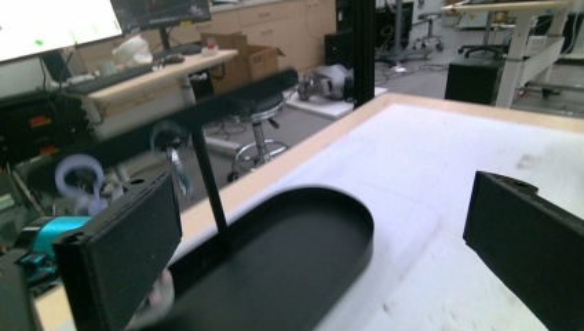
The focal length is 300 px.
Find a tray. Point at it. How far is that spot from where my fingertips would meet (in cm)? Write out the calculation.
Where the fingertips would meet: pixel (317, 185), depth: about 11.4 cm
Tray: pixel (266, 284), depth: about 31.8 cm
Forward = object depth - fingertip depth = 31.8 - 11.4 = 20.4 cm
Right of the fingertips: about -3.7 cm
Down from the fingertips: about 12.0 cm
Distance = sqrt(forward^2 + right^2 + down^2) = sqrt(20.4^2 + (-3.7)^2 + 12.0^2) = 24.0 cm
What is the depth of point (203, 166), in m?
0.292
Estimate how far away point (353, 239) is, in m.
0.360
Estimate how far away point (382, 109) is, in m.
0.739
